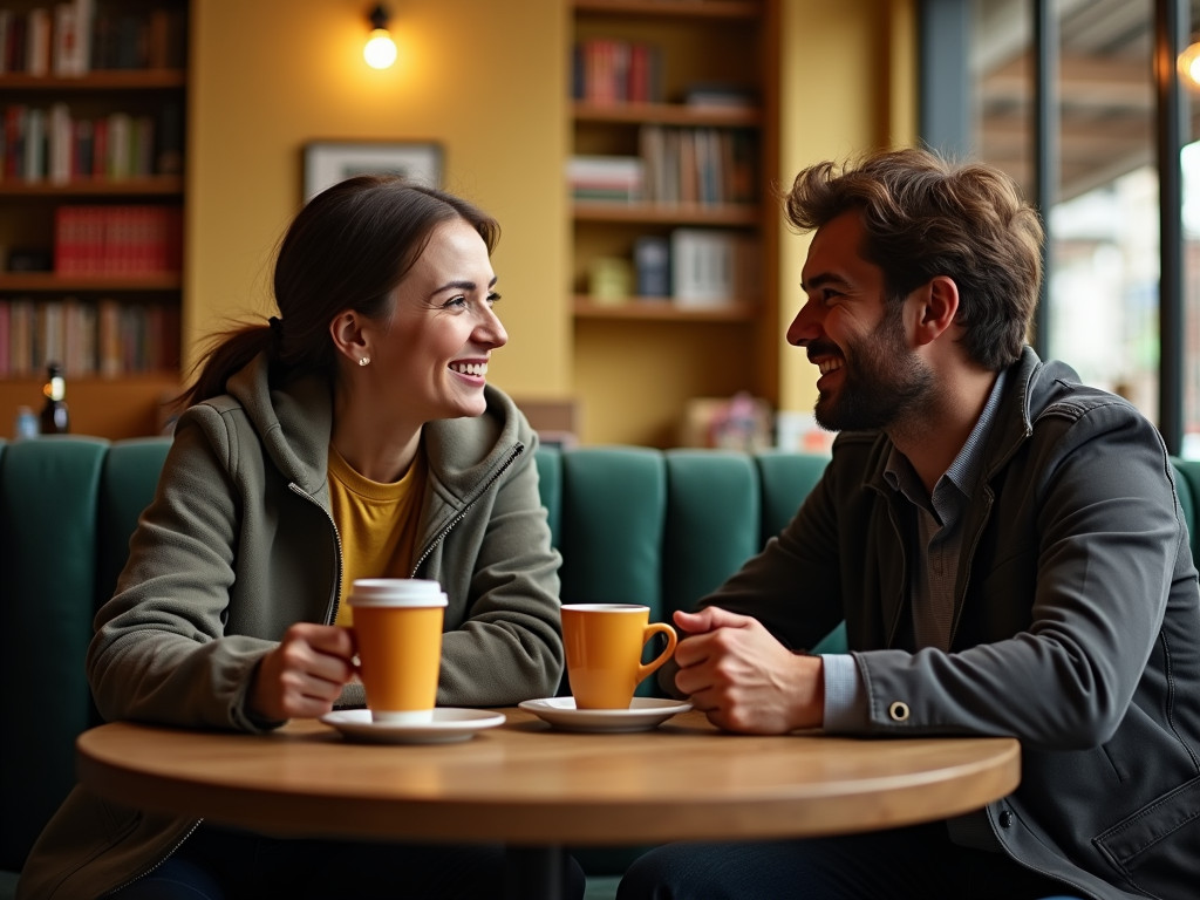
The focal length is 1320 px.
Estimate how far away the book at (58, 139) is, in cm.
528.1
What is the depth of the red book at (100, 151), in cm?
530.1
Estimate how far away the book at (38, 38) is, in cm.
525.0
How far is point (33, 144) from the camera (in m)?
5.281
